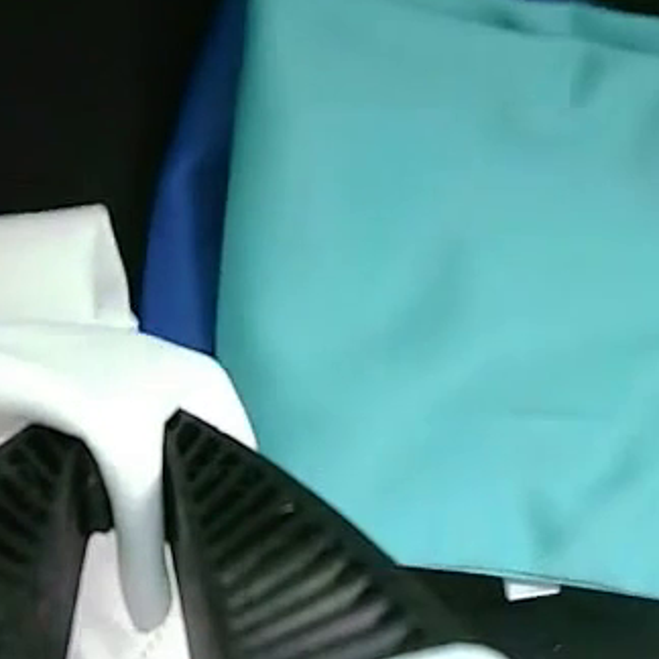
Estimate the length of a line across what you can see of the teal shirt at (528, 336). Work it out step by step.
Actual size ≈ 14.4 cm
Opposite edges: (495, 572), (575, 6)
Apparent size = √((575 - 495)² + (572 - 6)²) = 572 px
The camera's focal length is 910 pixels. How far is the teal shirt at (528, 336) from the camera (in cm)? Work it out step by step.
Depth = focal length × actual size / apparent size = 910 × 14.4 / 572 = 22.9 cm
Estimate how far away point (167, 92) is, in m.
0.260
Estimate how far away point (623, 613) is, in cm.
27.1
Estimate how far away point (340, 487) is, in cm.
21.4
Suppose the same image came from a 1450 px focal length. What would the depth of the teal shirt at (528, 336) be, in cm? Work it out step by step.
Depth = focal length × actual size / apparent size = 1450 × 14.4 / 572 = 36.5 cm
